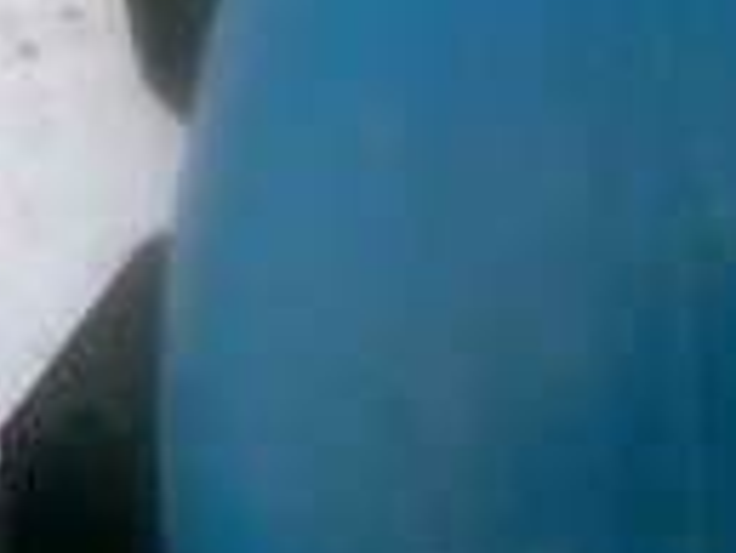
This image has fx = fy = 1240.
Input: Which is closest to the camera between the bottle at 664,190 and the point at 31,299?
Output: The bottle at 664,190.
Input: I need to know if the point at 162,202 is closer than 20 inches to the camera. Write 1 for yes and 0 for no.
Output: 1
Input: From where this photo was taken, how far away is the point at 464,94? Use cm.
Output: ~6.9 centimetres.
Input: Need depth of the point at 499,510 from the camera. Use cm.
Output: ~6.6 centimetres.
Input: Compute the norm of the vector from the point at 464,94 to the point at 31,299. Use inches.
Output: ~12.9 inches.
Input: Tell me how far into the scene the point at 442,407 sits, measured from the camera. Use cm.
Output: ~6.7 centimetres.
